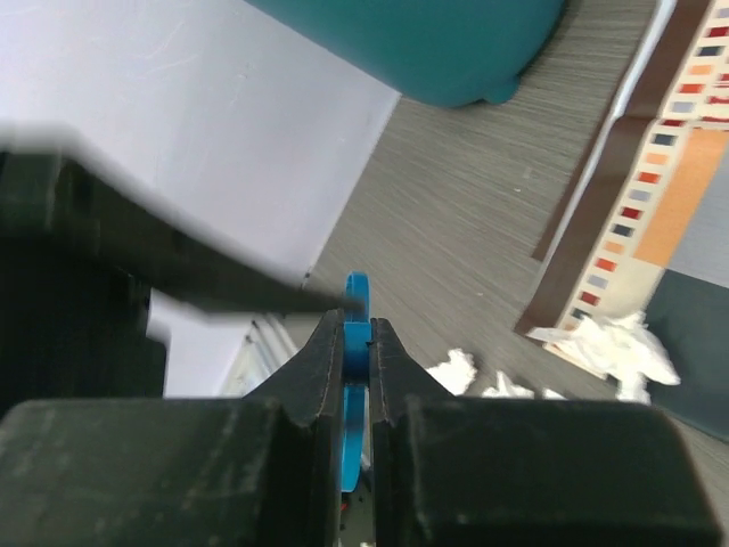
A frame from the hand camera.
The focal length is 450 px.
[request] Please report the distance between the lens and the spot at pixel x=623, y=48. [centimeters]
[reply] Maybe 36.3 centimeters.
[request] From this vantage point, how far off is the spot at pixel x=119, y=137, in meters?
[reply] Estimated at 0.502 meters.
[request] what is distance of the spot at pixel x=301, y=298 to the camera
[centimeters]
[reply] I'd say 17.7 centimeters.
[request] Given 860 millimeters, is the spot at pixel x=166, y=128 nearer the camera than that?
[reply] Yes
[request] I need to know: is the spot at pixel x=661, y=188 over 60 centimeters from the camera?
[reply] No
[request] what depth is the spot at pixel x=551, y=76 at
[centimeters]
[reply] Close to 41.0 centimeters.
